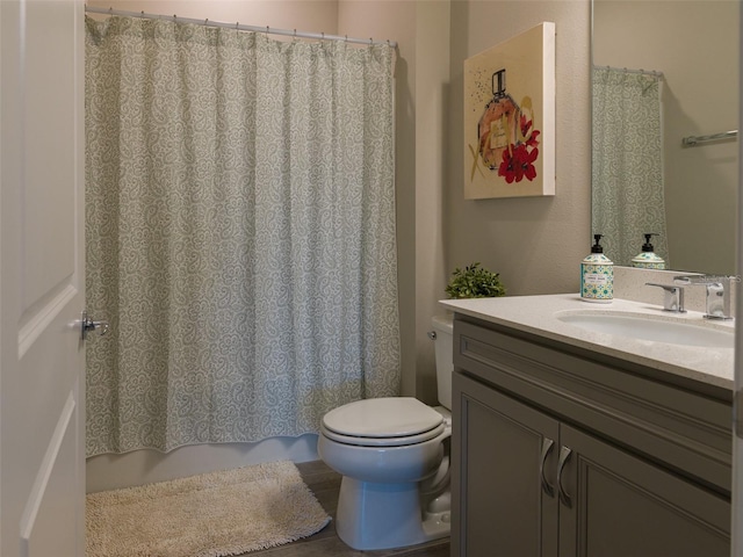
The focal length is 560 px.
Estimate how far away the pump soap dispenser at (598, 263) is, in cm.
165.0
